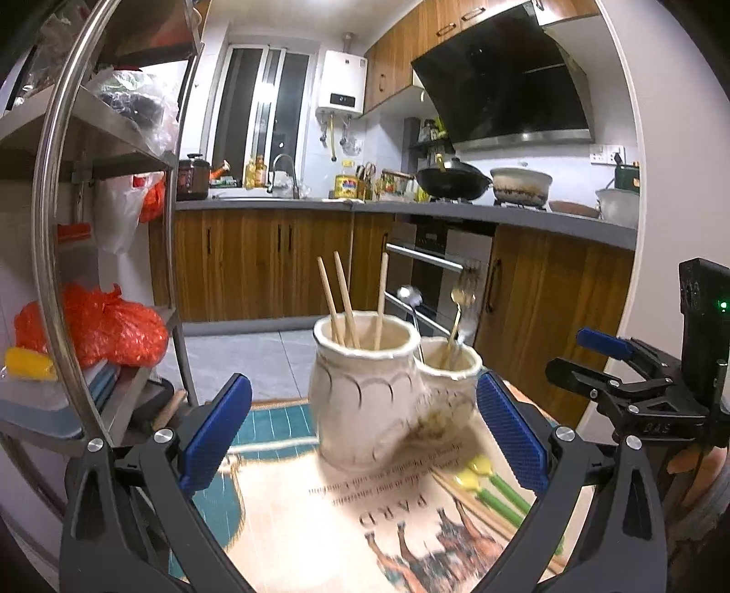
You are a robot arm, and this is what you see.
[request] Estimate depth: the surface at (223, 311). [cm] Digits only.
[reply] 149.6
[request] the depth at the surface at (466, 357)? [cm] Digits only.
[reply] 27.6
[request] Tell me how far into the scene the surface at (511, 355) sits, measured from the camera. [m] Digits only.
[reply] 0.658
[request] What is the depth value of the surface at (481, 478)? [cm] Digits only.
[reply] 21.6
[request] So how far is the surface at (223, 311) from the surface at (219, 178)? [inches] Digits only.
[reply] 41.6
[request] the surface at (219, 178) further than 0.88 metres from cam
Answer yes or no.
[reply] Yes
